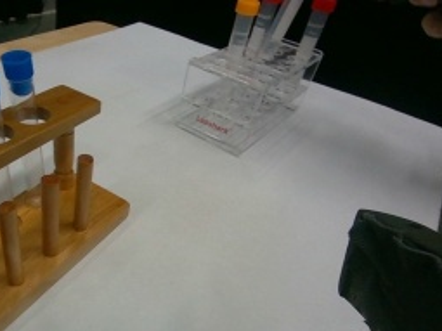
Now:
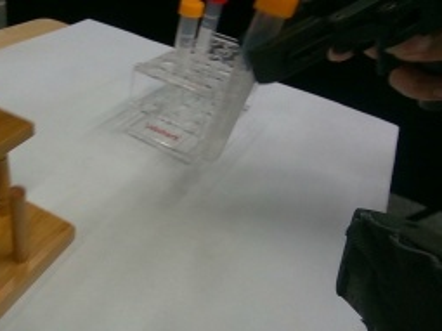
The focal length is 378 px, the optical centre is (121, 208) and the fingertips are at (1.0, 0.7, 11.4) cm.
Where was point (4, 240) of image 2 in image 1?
[65, 210]
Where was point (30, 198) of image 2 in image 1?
[94, 170]
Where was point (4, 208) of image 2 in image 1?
[66, 181]
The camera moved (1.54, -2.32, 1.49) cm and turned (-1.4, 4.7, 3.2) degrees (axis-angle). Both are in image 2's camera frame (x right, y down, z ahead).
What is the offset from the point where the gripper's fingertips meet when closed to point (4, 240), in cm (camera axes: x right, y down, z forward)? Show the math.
Match in image 1: (65, 210)
Lens distortion: small
Corrected for the turn = (65, 210) rotated by (1.4, -4.7, -3.2) degrees = (33, 205)
Shift in y = 205 - 240 = -35 px
Pixels from centre = 205 - 208 = -3 px
Depth = (focal length · move down - pixels from centre · move ahead) / shift = (378 · (-2.32) - (-3) · 1.49) / (-35) = (-876.96 - (-4.47)) / (-35) = -872.49 / (-35) = 24.9 cm
Right of the camera = (x - centre x) · depth / focal length = (4 - 121) · 24.9 / 378 = -7.7 cm
Down from the camera = (y - centre y) · depth / focal length = (240 - 208) · 24.9 / 378 = 2.1 cm
Offset = (right, down, depth) - fingertips = (-7.7, 2.1, 24.9) - (1.0, 0.7, 11.4) = (-8.7, 1.4, 13.5) cm
Between the fingers? no
